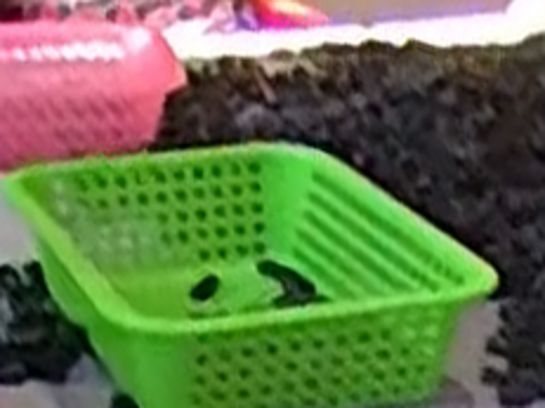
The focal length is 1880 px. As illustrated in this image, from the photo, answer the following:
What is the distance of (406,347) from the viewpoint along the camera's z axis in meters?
0.990

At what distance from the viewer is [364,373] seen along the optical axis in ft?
3.240

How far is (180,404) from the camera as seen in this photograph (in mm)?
969

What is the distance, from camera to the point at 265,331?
0.946 meters

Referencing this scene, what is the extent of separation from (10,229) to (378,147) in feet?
0.971

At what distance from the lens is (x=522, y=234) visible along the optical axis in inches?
46.89

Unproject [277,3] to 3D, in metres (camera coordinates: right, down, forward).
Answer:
(0.005, -0.220, 2.077)

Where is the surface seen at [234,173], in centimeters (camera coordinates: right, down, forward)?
(-2.4, -1.9, 118.3)

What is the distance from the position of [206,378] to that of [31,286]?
178 millimetres

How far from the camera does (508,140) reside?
53.72 inches

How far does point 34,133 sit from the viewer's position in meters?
1.339

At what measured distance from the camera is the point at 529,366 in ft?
3.420

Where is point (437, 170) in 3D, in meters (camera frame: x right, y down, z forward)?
(0.114, -0.023, 1.304)

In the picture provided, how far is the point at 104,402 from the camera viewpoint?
3.224ft
